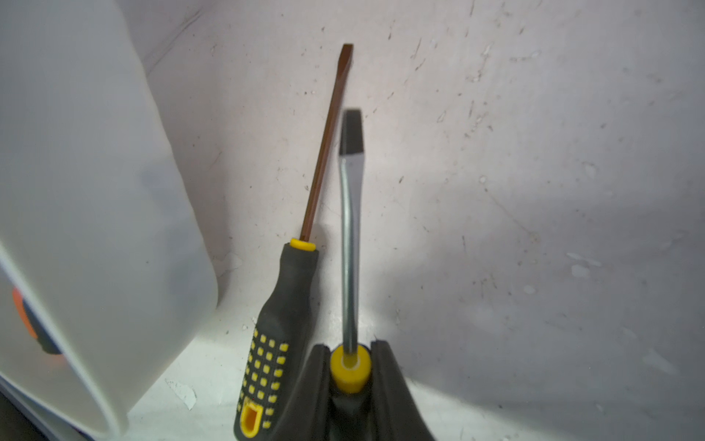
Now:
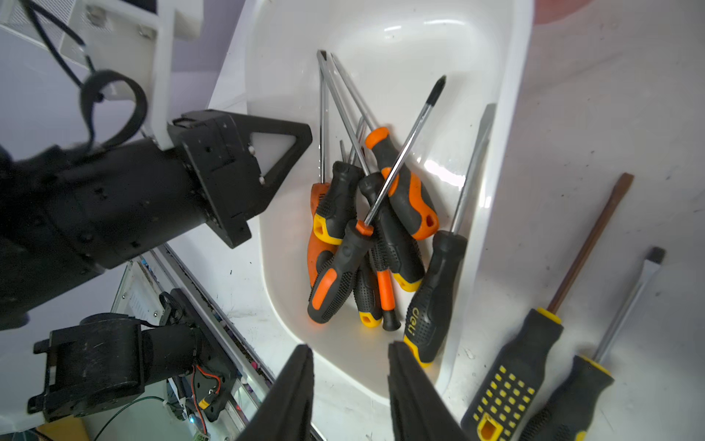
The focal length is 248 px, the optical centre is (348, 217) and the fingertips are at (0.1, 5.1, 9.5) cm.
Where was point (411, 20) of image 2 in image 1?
out of view
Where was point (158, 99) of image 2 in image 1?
out of view
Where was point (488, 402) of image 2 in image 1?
[247, 382]
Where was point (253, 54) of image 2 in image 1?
out of view
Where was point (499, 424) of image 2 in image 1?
[259, 405]
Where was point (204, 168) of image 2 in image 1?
out of view
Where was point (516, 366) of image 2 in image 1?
[265, 323]
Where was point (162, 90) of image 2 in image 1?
out of view
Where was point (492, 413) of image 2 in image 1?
[250, 395]
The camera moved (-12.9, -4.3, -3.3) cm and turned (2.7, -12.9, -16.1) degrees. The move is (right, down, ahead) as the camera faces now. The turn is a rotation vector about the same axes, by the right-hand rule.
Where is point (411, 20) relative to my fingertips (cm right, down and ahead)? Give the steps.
Match in image 1: out of view, so can't triangulate
Depth by eye ~ 17.1 cm
Right of the camera ~ 4.4 cm
Down from the camera ~ -12.7 cm
From the fingertips = (right, down, depth) - fingertips = (4.4, -12.7, 17.1) - (0.1, 5.1, 9.5) = (4.3, -17.8, 7.6) cm
Between the fingers? no
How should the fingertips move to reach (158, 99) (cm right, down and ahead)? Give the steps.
Match in image 1: out of view, so can't triangulate
Depth by eye ~ 12.8 cm
Right of the camera ~ -9.9 cm
Down from the camera ~ -5.7 cm
From the fingertips = (right, down, depth) - fingertips = (-9.9, -5.7, 12.8) - (0.1, 5.1, 9.5) = (-10.0, -10.8, 3.3) cm
Between the fingers? no
